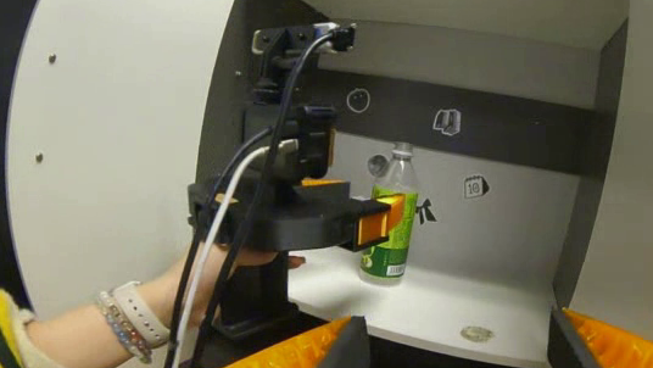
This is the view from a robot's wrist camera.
How far away does the surface at (512, 26) sit from the point where this was shot?
(A) 448 mm (B) 99 mm (C) 164 mm (D) 271 mm
(A) 448 mm
How far away does the surface at (504, 254) sit from the point where this was shot?
(A) 1021 mm (B) 136 mm (C) 266 mm (D) 521 mm
(D) 521 mm
How far away does the surface at (547, 260) sit from the point where this was shot?
(A) 131 mm (B) 491 mm (C) 253 mm
(B) 491 mm
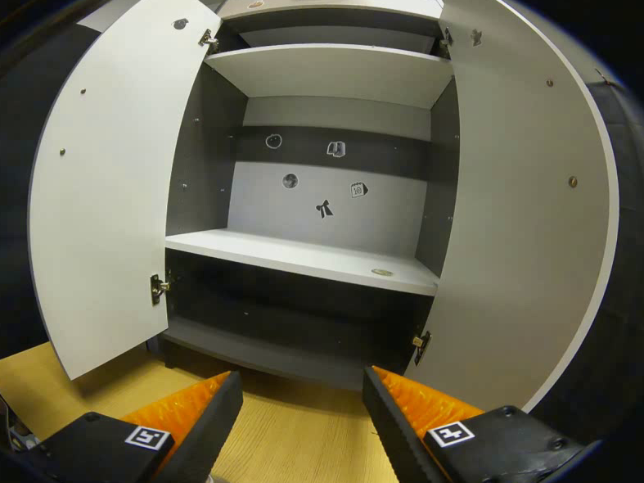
How far away does the surface at (317, 310) sit from the point where this was shot?
(A) 241 mm (B) 395 mm (C) 646 mm
(C) 646 mm
How far away does the surface at (231, 295) sit from the point where this was shot?
(A) 661 mm (B) 449 mm
(A) 661 mm
How far away does the surface at (181, 125) sit from the point where this was shot?
(A) 124 mm (B) 217 mm (C) 382 mm
(C) 382 mm
